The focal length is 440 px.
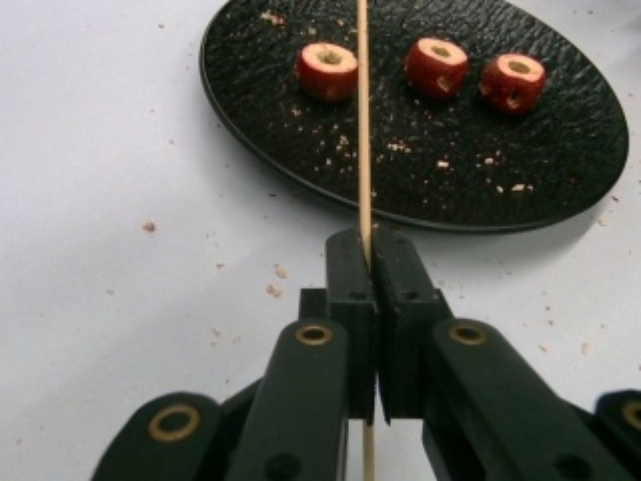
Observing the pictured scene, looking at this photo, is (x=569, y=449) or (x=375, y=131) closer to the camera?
(x=569, y=449)

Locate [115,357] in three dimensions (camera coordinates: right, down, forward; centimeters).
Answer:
(-6.5, 3.7, 13.7)

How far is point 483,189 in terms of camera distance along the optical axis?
0.180 metres

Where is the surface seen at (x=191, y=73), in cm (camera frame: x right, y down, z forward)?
(-6.7, -8.7, 22.6)

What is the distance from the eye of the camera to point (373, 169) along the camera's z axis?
182 millimetres

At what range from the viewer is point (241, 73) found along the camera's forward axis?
202 mm

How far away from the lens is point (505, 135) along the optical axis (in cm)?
21.1

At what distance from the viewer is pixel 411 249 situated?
0.094 metres

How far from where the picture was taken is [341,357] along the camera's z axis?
0.216ft

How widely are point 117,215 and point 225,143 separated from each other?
0.191ft

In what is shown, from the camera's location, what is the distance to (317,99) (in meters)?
0.208

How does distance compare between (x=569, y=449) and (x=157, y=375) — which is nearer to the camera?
(x=569, y=449)

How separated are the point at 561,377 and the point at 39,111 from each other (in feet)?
0.792

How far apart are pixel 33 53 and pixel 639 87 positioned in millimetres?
355

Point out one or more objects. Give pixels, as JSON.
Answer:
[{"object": "thin wooden skewer", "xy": [361, 121]}]

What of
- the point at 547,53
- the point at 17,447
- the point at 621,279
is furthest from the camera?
the point at 547,53

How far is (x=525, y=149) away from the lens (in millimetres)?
205

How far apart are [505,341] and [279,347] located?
36 millimetres
